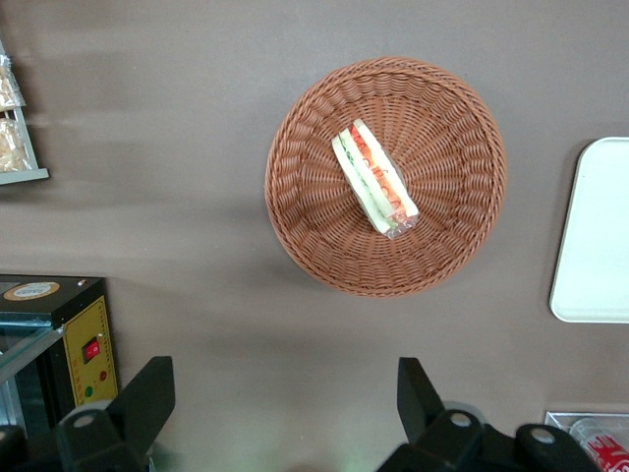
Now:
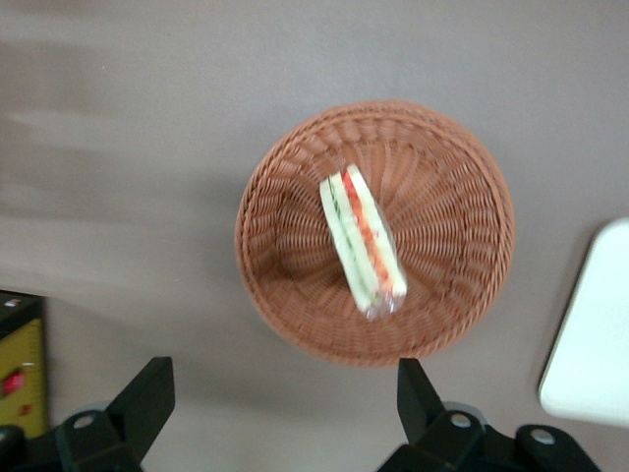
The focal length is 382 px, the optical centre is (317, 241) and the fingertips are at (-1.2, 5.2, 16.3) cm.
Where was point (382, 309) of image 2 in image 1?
[400, 229]
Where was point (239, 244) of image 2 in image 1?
[270, 200]
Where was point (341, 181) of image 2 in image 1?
[350, 134]
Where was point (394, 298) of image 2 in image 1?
[409, 219]
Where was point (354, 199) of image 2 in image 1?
[363, 146]
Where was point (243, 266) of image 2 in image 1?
[275, 220]
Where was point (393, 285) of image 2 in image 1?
[406, 208]
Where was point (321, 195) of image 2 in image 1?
[334, 148]
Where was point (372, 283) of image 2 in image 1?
[388, 209]
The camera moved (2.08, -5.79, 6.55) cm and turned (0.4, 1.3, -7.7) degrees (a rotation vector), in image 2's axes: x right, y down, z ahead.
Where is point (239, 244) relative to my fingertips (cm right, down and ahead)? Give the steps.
Same point in image 1: (270, 200)
Lens distortion: small
With the camera's turn undone = (270, 200) rotated by (-0.4, -1.3, 7.7) degrees = (267, 196)
Disparity in y = 196 - 244 = -48 px
Pixels from centre = 196 - 241 = -45 px
Depth = (focal length × move down - pixels from centre × move ahead) / disparity = (382 × (-5.79) - (-45) × 6.55) / (-48) = (-2211.78 - (-294.75)) / (-48) = -1917.03 / (-48) = 39.9 cm
Right of the camera = (x - centre x) × depth / focal length = (239 - 317) × 39.9 / 382 = -8.1 cm
Down from the camera = (y - centre y) × depth / focal length = (244 - 241) × 39.9 / 382 = 0.3 cm
Offset = (right, down, depth) - fingertips = (-8.1, 0.3, 39.9) - (-1.2, 5.2, 16.3) = (-6.9, -4.9, 23.6) cm
Is that point where the fingertips would close? no
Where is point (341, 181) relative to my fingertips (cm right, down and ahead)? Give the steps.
Same point in image 1: (350, 134)
Lens distortion: small
With the camera's turn undone = (350, 134) rotated by (-0.4, -1.3, 7.7) degrees = (355, 142)
Disparity in y = 142 - 181 = -39 px
Pixels from centre = 142 - 241 = -99 px
Depth = (focal length × move down - pixels from centre × move ahead) / disparity = (382 × (-5.79) - (-99) × 6.55) / (-39) = (-2211.78 - (-648.45)) / (-39) = -1563.33 / (-39) = 40.1 cm
Right of the camera = (x - centre x) × depth / focal length = (341 - 317) × 40.1 / 382 = 2.5 cm
Down from the camera = (y - centre y) × depth / focal length = (181 - 241) × 40.1 / 382 = -6.3 cm
Offset = (right, down, depth) - fingertips = (2.5, -6.3, 40.1) - (-1.2, 5.2, 16.3) = (3.7, -11.5, 23.8) cm
Is that point where the fingertips would close? no
